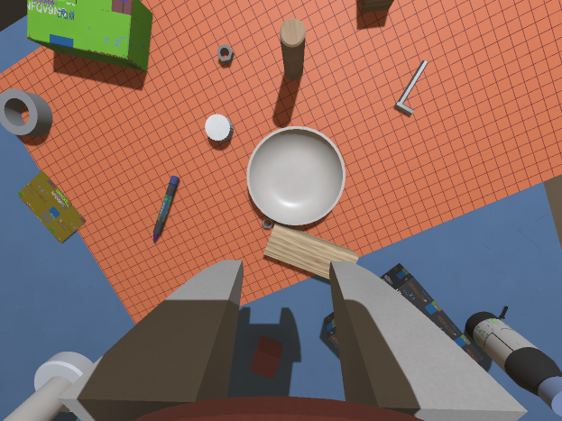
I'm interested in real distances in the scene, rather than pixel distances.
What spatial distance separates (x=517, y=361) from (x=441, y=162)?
22.1 centimetres

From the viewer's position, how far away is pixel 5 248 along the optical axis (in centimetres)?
35.3

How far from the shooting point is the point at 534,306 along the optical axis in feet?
1.050

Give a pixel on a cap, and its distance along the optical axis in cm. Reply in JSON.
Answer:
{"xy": [219, 128], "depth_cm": 28.5}

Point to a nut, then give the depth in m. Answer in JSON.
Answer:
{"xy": [266, 225], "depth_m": 0.316}

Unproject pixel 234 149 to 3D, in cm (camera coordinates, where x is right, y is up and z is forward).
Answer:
(-5.7, 7.6, 30.5)

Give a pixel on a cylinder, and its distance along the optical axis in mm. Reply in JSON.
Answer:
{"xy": [292, 47], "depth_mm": 203}

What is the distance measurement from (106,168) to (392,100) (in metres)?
0.362

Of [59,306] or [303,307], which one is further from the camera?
[59,306]

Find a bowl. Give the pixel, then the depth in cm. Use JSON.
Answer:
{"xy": [296, 175], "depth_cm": 30.2}

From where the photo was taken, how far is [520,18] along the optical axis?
0.262m

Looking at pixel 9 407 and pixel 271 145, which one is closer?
pixel 271 145

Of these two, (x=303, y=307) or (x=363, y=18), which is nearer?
(x=363, y=18)

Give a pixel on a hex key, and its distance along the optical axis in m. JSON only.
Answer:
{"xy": [409, 88], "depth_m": 0.275}

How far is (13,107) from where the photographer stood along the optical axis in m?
0.304

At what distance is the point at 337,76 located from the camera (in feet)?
0.927

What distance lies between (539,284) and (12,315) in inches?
29.09

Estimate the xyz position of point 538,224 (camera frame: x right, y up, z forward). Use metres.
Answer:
(0.309, -0.016, 0.301)

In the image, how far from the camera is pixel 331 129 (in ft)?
0.964

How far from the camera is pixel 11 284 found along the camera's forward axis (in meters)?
0.364

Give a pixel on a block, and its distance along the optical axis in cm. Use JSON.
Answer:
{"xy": [306, 250], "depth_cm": 30.1}

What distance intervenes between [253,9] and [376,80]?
0.159 meters

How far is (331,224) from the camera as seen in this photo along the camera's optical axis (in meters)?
0.315
